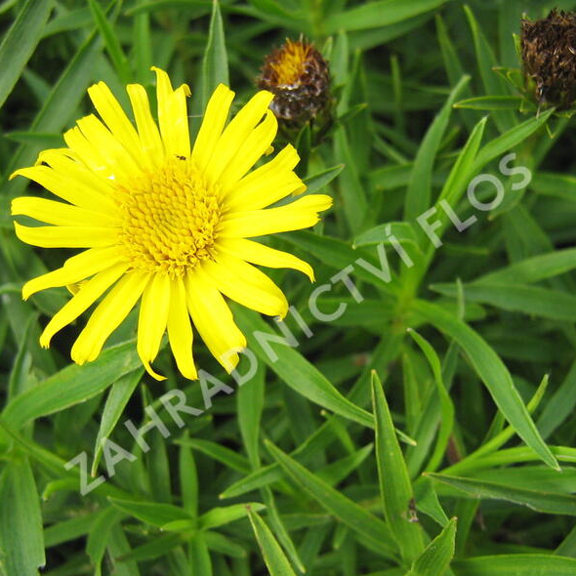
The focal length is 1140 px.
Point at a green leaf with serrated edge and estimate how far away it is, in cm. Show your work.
Location: (393, 478)
Edges: (374, 371), (409, 560)
Size in pixels = √((409 − 374)² + (560 − 371)²) = 192 px
True size ≈ 2.6 cm
Depth = focal length × true size ÷ size in pixels = 1140 × 2.6 ÷ 192 = 15.4 cm
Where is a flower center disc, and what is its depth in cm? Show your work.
Location: (169, 220)
Edges: (156, 271), (184, 160)
Size in pixels = √((184 − 156)² + (271 − 160)²) = 114 px
True size ≈ 1.5 cm
Depth = focal length × true size ÷ size in pixels = 1140 × 1.5 ÷ 114 = 15.0 cm
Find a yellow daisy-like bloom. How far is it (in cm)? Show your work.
Location: (167, 221)
Edges: (41, 338), (287, 144)
Size in pixels = √((287 − 41)² + (338 − 144)²) = 313 px
True size ≈ 4.2 cm
Depth = focal length × true size ÷ size in pixels = 1140 × 4.2 ÷ 313 = 15.3 cm
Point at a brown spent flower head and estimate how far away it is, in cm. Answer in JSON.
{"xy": [565, 56], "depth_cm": 15.0}
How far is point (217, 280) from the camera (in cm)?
14.8
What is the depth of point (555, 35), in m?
0.151
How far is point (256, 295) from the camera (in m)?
0.143
